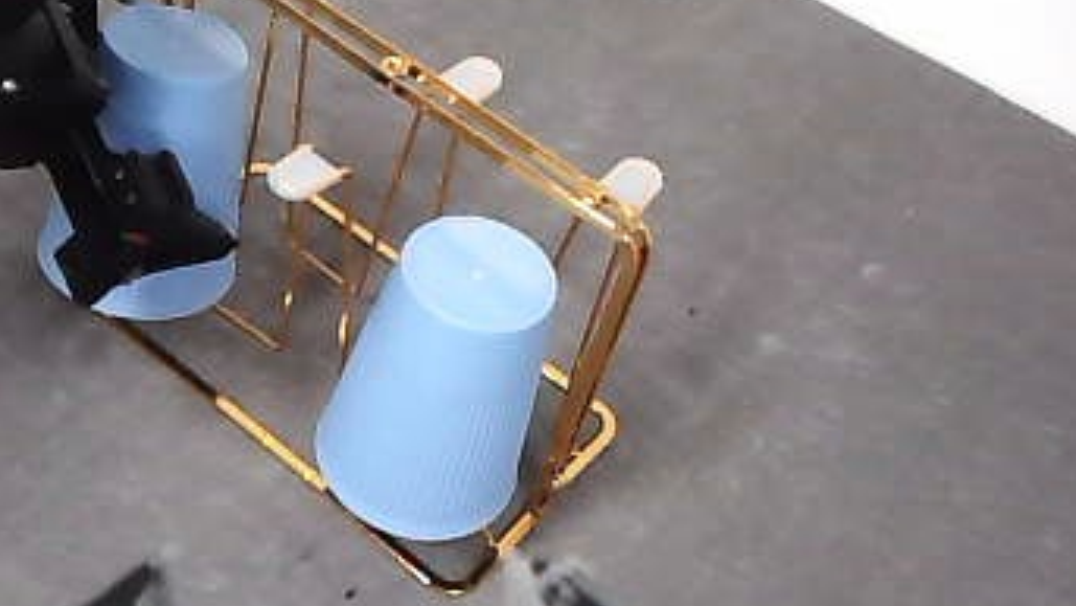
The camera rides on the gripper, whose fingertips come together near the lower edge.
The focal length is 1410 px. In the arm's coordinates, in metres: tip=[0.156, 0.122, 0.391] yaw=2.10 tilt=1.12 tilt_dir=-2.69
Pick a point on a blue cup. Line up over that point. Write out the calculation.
Blue cup: at (421, 425)
Spot straight below the gripper: below the image
Gap right in the image ≈ 0.067 m
Gap up in the image ≈ 0.238 m
Image right, in the arm's axes = (cos(yaw), sin(yaw)) = (cos(2.10), sin(2.10)) = (-0.505, 0.863)
Image up, in the arm's axes = (-sin(yaw), cos(yaw)) = (-0.863, -0.505)
Move = gap right × image right + gap up × image up = 0.067 × (-0.505, 0.863) + 0.238 × (-0.863, -0.505) = (-0.239, -0.062) m
Goal = tip + move = (0.156, 0.122) + (-0.239, -0.062) = (-0.083, 0.060) m
Distance to move = √((-0.239)² + (-0.062)²) = 0.247 m
Lined up already (within 0.02 m)? 0.247 ≥ 0.02, so no
